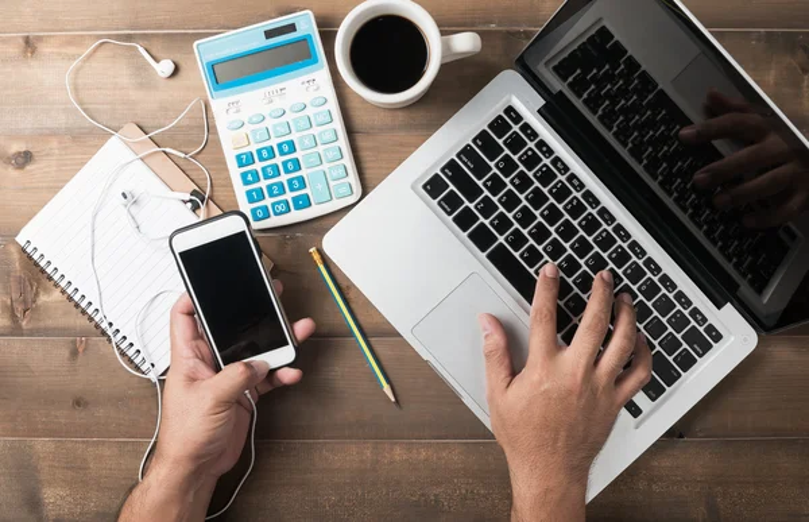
Measure longest side of the calculator at pixel <278, 122>.
Options: 9 centimeters | 17 centimeters | 4 centimeters
17 centimeters
Looking at this photo, what's the depth of the pencil at pixel <352, 324>?
Options: 117 centimeters | 38 centimeters | 67 centimeters
67 centimeters
Bigger in real life: the laptop keyboard at pixel <566, 235> or the pencil at pixel <352, 324>?
Options: the laptop keyboard | the pencil
the laptop keyboard
narrower than 5 centimeters, the calculator at pixel <278, 122>?
Options: Yes | No
No
Length of the white smartphone at pixel <232, 292> (longest side)?
Options: 13 centimeters | 37 centimeters | 22 centimeters
13 centimeters
Any idea how wide the white smartphone at pixel <232, 292> is?
Options: 3 centimeters | 1 centimeter | 6 centimeters
6 centimeters
